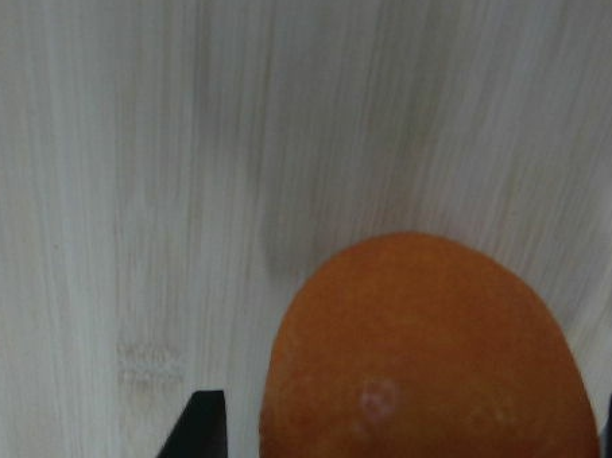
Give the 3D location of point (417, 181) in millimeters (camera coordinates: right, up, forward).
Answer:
(27, 11, 148)

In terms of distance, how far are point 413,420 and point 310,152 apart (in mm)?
65

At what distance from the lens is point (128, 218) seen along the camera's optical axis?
0.527 feet

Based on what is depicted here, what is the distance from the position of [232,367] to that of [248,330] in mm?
15

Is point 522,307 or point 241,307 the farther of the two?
point 241,307

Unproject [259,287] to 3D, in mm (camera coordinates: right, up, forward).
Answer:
(-12, -16, 169)

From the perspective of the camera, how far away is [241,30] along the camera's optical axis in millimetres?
133

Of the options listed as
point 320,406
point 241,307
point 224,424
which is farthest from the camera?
point 241,307

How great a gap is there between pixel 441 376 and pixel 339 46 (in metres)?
0.071

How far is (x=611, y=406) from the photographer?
0.142 meters

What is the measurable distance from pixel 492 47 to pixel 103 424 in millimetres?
160

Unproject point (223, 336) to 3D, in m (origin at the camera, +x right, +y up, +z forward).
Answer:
(-0.023, -0.030, 0.178)

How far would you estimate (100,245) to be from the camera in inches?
6.53

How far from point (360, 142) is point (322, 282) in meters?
0.034

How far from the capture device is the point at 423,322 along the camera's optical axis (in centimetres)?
12.1

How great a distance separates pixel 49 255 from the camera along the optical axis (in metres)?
0.169

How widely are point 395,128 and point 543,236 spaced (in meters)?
0.048

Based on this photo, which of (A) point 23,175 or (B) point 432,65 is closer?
(B) point 432,65

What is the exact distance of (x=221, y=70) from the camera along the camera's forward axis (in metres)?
0.138

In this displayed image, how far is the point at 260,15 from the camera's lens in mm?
131

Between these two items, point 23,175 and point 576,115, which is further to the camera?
point 23,175

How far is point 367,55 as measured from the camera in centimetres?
13.4

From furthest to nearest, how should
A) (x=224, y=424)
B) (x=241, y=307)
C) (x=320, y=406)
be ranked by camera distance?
(x=241, y=307) > (x=224, y=424) > (x=320, y=406)
